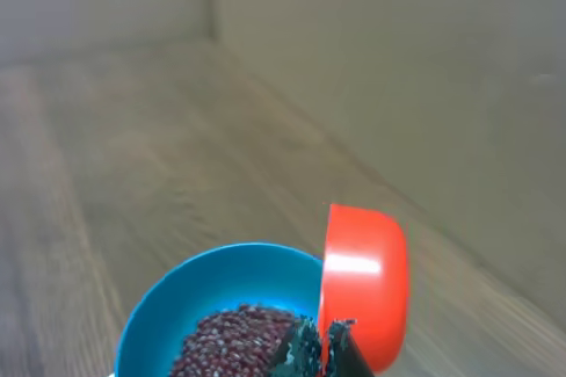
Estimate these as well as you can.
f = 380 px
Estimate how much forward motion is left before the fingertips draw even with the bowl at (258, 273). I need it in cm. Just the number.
20.9
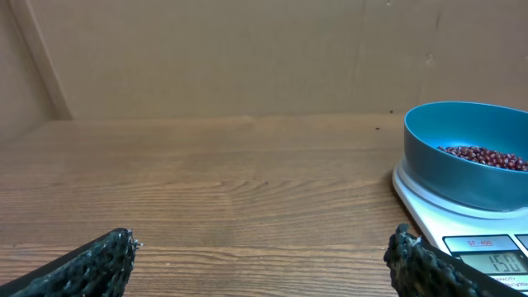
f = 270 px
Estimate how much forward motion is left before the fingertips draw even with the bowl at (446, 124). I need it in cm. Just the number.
27.9
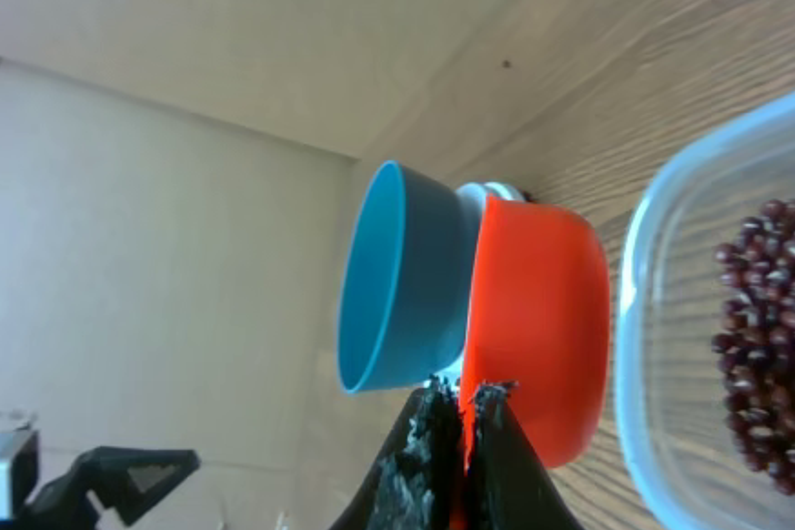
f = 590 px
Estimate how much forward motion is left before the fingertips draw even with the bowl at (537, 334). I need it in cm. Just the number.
2.1
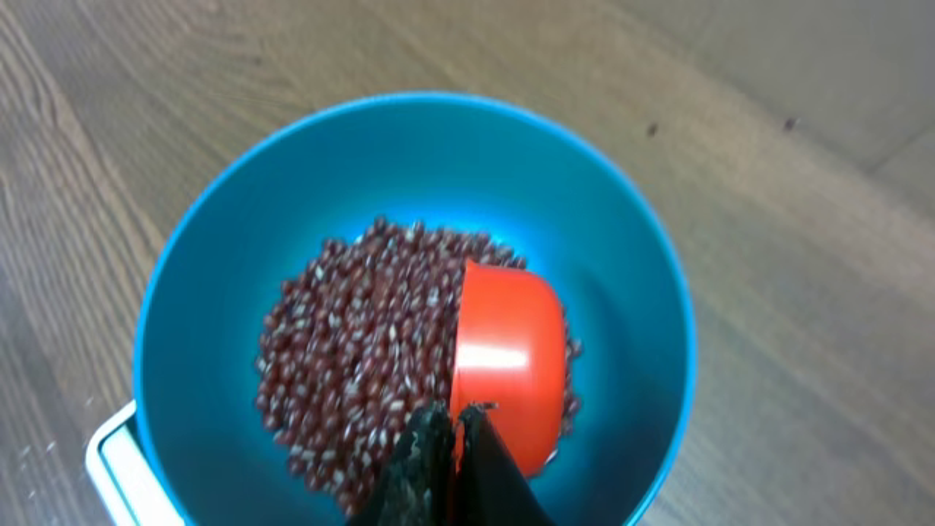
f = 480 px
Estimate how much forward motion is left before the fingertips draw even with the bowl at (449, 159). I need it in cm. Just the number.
12.9
